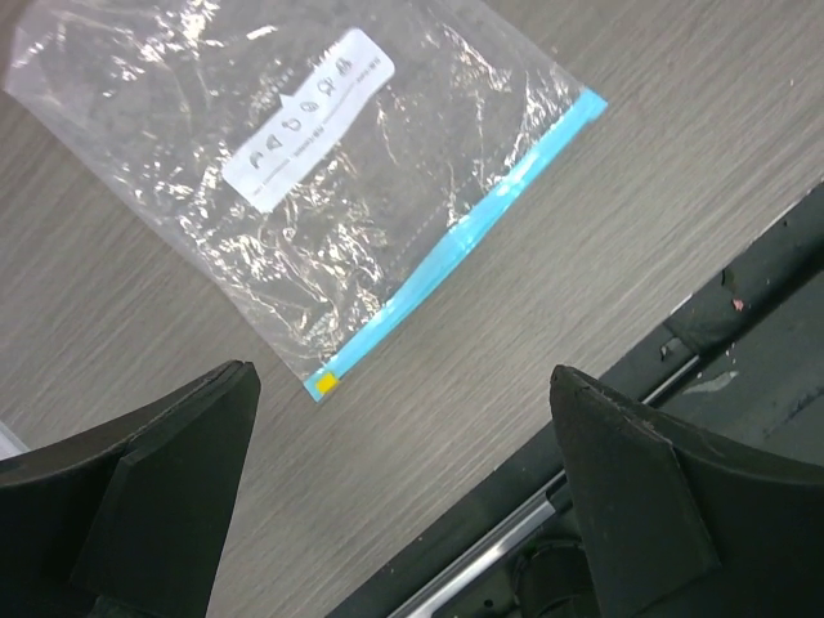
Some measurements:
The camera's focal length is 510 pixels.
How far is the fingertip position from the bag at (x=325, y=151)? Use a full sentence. The Euclidean distance from the gripper fingertips to the bag at (x=325, y=151) is 23.1 cm.
